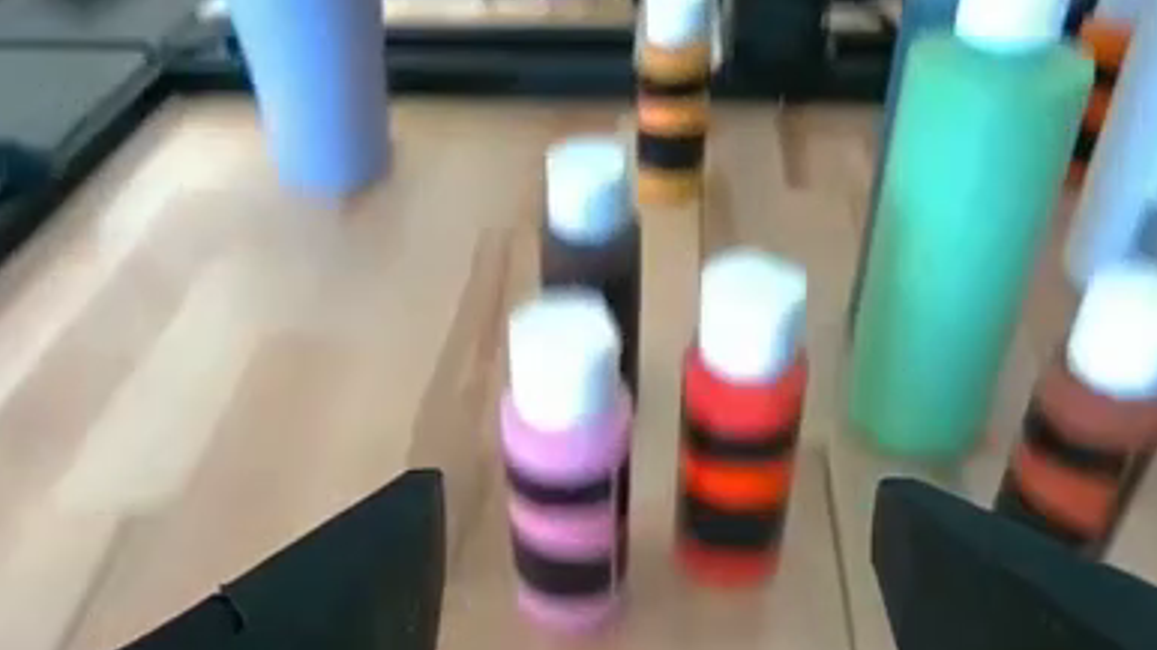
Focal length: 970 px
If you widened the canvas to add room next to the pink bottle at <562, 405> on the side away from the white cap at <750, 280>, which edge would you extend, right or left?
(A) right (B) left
B
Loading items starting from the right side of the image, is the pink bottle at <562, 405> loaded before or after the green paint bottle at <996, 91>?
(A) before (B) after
B
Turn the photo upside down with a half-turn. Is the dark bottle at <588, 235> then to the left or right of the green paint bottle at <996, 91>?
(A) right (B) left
A
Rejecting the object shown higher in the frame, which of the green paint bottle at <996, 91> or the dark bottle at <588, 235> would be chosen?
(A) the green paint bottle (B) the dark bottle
B
